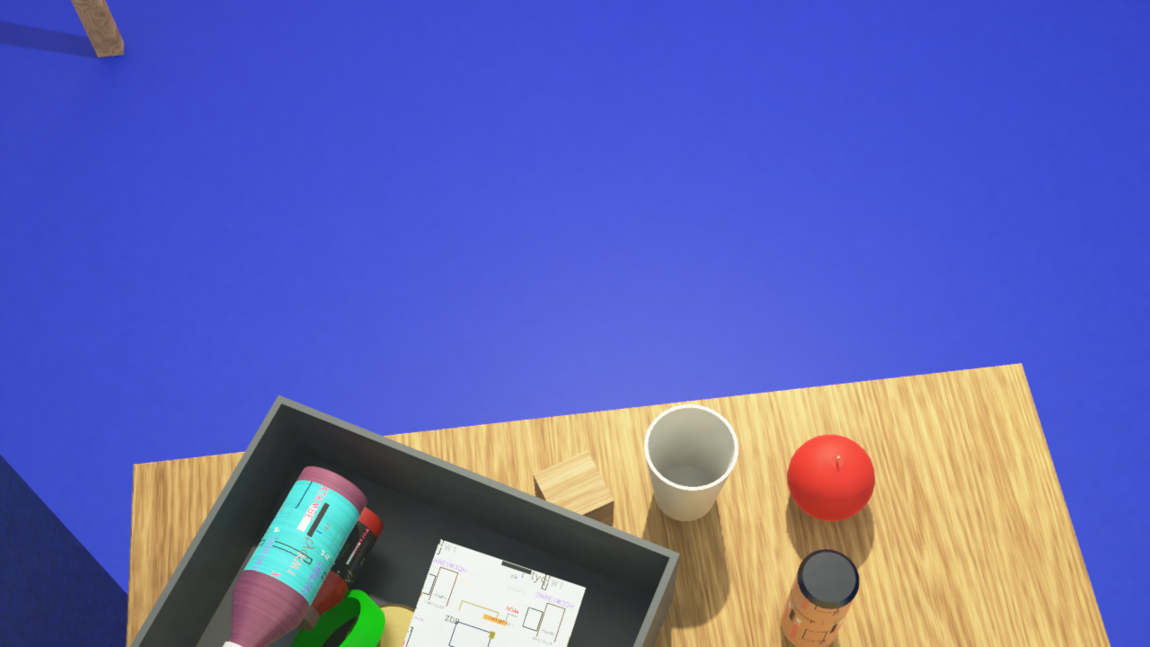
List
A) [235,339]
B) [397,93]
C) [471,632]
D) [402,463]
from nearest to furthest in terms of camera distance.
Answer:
[471,632], [402,463], [235,339], [397,93]

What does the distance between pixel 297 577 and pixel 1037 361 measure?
159.2 centimetres

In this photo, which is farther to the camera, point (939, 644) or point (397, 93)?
point (397, 93)

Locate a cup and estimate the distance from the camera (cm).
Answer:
[689, 459], 137.1 cm

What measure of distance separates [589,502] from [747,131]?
4.819 ft

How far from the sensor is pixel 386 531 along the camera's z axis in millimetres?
1353

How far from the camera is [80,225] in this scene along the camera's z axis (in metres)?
2.556

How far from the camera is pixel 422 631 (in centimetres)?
119.1

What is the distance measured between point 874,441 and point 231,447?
4.211 feet

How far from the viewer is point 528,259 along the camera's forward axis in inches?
98.63

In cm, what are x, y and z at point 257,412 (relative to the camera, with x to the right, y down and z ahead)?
(-53.9, 15.0, 236.2)

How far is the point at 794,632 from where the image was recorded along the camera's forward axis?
126.2 centimetres

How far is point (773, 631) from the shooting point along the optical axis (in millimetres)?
1302

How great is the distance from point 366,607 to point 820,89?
1744mm

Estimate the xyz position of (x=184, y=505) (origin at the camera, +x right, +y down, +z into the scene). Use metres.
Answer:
(-0.385, 0.179, 1.372)

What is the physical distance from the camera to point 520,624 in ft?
3.925

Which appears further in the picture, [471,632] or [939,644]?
[939,644]

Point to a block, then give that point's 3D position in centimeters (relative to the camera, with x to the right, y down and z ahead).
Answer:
(576,488), at (0.1, 15.6, 131.4)

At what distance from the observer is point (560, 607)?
1202 mm
